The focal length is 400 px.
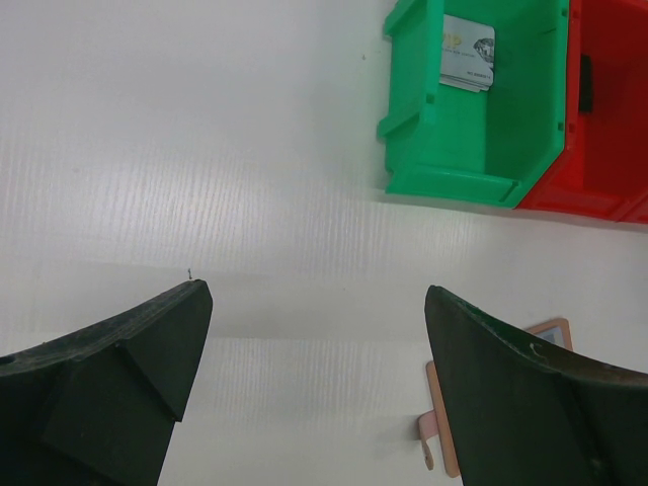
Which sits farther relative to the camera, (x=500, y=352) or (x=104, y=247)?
(x=104, y=247)

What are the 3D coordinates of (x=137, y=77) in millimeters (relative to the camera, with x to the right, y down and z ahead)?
(-136, -121, 280)

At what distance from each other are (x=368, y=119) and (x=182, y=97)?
146 millimetres

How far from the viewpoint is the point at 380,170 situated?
334 mm

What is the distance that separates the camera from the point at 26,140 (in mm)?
259

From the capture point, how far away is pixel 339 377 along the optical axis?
319 millimetres

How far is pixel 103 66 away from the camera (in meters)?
0.274

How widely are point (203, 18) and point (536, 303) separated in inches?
14.96

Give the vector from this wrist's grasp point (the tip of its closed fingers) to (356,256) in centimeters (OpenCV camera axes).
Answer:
(2.8, -0.8, 17.6)

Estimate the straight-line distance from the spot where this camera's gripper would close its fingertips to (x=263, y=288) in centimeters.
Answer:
16.0

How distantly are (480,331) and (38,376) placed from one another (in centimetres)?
9.0

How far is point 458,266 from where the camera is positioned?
13.93 inches

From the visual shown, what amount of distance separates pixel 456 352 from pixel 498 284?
0.926 feet

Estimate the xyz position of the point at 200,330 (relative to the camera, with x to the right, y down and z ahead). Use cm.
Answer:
(-4.5, 3.0, 14.0)

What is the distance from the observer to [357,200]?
0.327 metres

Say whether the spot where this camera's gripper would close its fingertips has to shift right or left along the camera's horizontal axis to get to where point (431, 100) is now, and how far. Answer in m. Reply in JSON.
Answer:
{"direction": "right", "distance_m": 0.073}

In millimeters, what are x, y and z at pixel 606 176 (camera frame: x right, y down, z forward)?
(268, -68, 376)

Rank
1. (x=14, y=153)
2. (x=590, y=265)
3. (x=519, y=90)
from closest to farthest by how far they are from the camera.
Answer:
(x=14, y=153) < (x=519, y=90) < (x=590, y=265)

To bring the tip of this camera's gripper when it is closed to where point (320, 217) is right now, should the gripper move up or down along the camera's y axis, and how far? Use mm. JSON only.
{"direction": "up", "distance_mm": 40}

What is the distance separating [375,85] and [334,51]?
4.3cm

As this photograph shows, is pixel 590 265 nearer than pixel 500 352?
No

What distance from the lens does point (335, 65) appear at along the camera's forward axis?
325mm

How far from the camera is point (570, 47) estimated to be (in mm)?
296

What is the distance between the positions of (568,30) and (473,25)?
8.2 cm

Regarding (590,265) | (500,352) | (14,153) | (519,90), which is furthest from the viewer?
(590,265)

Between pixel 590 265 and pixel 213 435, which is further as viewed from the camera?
pixel 590 265

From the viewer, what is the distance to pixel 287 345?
0.307m
